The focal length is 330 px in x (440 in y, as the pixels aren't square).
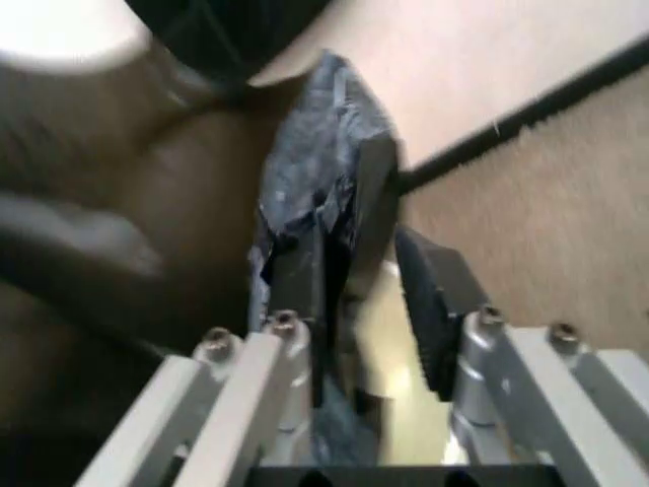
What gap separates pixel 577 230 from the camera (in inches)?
21.82

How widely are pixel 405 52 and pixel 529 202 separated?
0.319m

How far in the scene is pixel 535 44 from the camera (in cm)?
55.5

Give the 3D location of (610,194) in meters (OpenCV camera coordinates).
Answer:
(0.489, -0.063, 0.542)

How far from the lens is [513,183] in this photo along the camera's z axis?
64.9cm

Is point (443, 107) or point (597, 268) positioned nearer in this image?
point (597, 268)

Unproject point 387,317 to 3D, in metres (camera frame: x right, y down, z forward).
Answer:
(0.105, 0.084, 0.507)

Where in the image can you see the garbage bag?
[315,172]

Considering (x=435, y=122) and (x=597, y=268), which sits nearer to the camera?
(x=597, y=268)

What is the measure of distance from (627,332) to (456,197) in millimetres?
337

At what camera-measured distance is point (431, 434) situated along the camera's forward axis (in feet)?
1.842

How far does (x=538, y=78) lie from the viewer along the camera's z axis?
59.7 cm

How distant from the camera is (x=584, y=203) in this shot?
561 millimetres

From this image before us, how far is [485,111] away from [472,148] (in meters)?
0.069

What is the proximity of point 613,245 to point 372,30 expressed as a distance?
0.465 metres

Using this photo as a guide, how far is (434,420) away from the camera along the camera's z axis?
566 mm

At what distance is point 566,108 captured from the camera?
62.7cm

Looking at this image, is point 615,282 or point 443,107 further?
point 443,107
